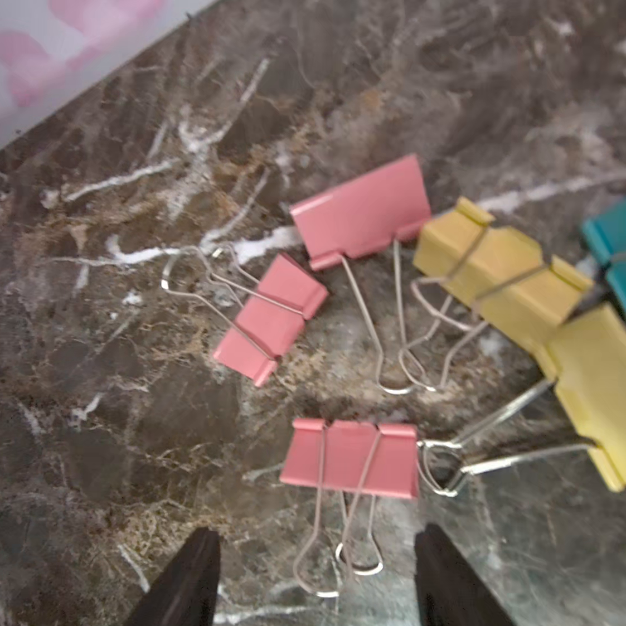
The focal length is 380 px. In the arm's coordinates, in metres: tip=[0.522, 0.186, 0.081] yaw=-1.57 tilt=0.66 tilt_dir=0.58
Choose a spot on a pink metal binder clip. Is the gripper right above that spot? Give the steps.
Pink metal binder clip: pixel (350, 457)
Going straight down, the gripper lands at: (359, 496)
Offset right in the image ~ -0.005 m
Offset up in the image ~ 0.011 m
Image right, in the arm's axes = (cos(yaw), sin(yaw)) = (cos(-1.57), sin(-1.57)) = (0.001, -1.000)
Image up, in the arm's axes = (-sin(yaw), cos(yaw)) = (1.000, 0.001)
Move = offset right * image right + offset up * image up = -0.005 * (0.001, -1.000) + 0.011 * (1.000, 0.001) = (0.011, 0.005) m
Goal = tip + move = (0.522, 0.186) + (0.011, 0.005) = (0.533, 0.191) m
Distance to move = sqrt(0.011**2 + 0.005**2) = 0.012 m
Lined up (within 0.02 m)? 0.012 < 0.02, so yes
